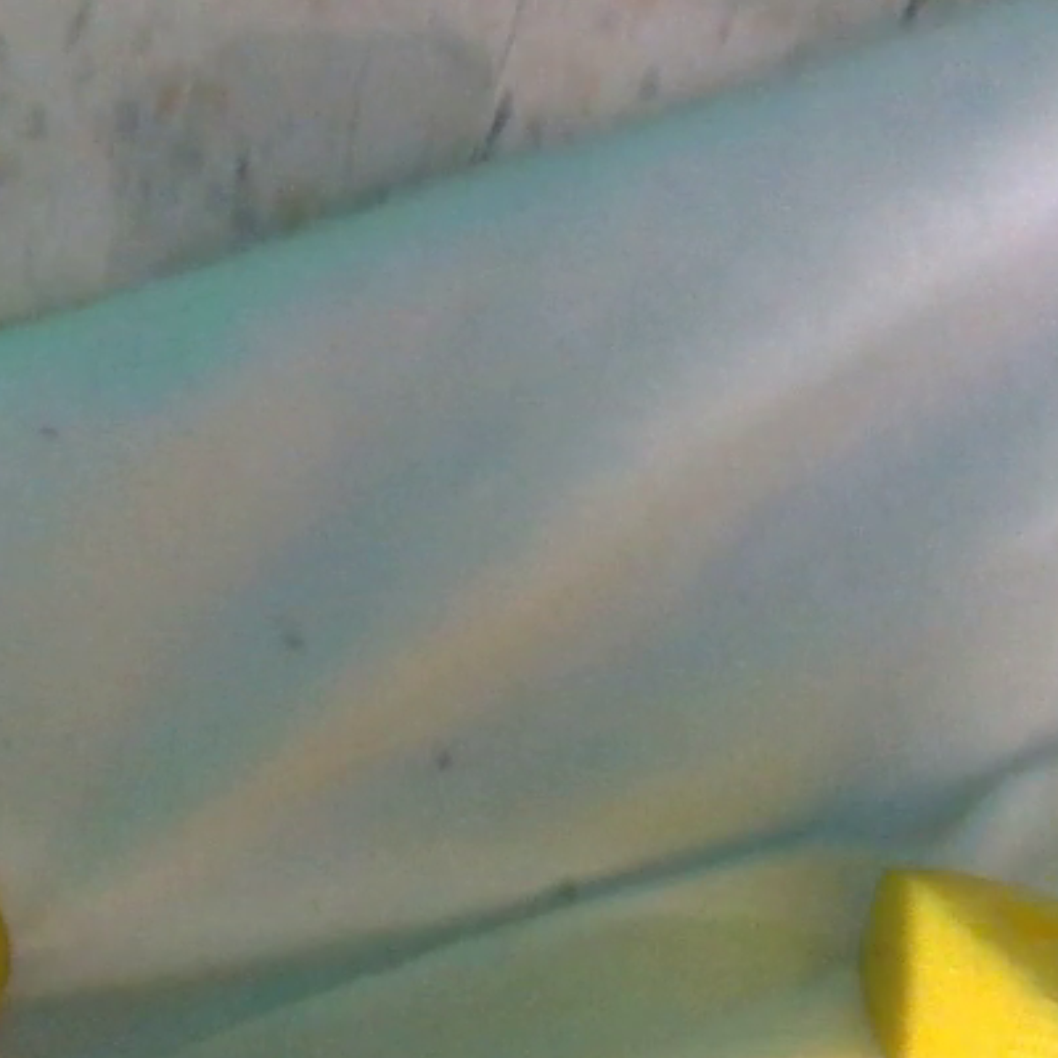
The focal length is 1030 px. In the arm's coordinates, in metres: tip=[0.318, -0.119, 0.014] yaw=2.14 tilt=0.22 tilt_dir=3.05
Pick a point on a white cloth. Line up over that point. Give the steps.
White cloth: at (437, 633)
Where the gripper would land: (419, 895)
Offset right in the picture ≈ 0.001 m
Offset up in the picture ≈ 0.026 m
Picture right, in the arm's axes = (cos(yaw), sin(yaw)) = (cos(2.14), sin(2.14)) = (-0.539, 0.842)
Picture up, in the arm's axes = (-sin(yaw), cos(yaw)) = (-0.842, -0.539)
Move = offset right · picture right + offset up · picture up = 0.001 · (-0.539, 0.842) + 0.026 · (-0.842, -0.539) = (-0.022, -0.013) m
Goal = tip + move = (0.318, -0.119) + (-0.022, -0.013) = (0.296, -0.132) m
Length of the move = √((-0.022)² + (-0.013)²) = 0.026 m
Lined up already (within 0.02 m)? 0.026 ≥ 0.02, so no
